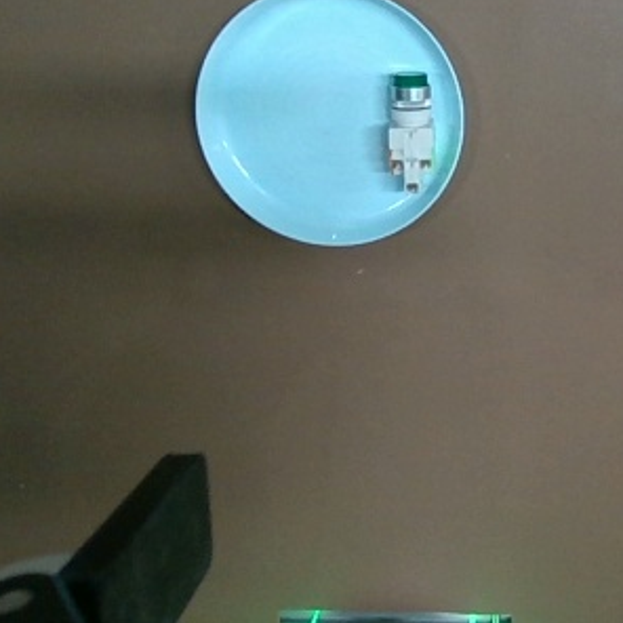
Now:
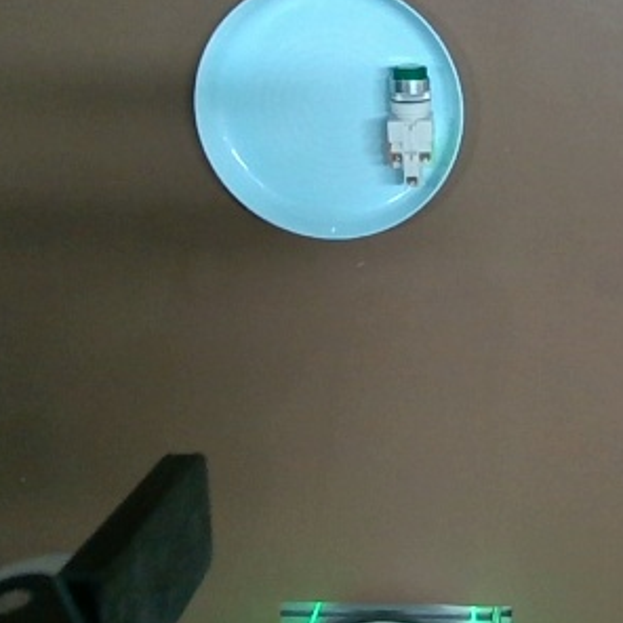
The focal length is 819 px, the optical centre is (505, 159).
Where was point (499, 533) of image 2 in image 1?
[499, 540]
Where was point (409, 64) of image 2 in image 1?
[410, 71]
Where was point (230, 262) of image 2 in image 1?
[230, 268]
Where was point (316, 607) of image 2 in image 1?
[315, 614]
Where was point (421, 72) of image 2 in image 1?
[422, 79]
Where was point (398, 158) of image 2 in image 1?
[399, 165]
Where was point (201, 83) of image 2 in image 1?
[202, 89]
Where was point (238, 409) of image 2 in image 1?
[238, 415]
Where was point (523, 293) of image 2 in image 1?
[523, 300]
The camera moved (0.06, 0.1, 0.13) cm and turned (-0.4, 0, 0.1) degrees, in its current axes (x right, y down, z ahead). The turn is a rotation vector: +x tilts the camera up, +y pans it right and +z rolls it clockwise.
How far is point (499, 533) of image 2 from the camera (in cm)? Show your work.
Same point in image 1: (499, 540)
Lens distortion: small
Without the rotation = (499, 540) rotated by (0.4, 0, -0.1) degrees = (500, 533)
Shift in x = 500 − 499 = 1 px, too small to triangulate
Depth by eye ≈ 67.3 cm
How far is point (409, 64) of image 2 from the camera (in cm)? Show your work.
Same point in image 1: (410, 71)
Lens distortion: small
Without the rotation = (410, 71) rotated by (0.4, 0, -0.1) degrees = (410, 65)
Shift in x = 410 − 409 = 1 px, too small to triangulate
Depth by eye ≈ 56.7 cm
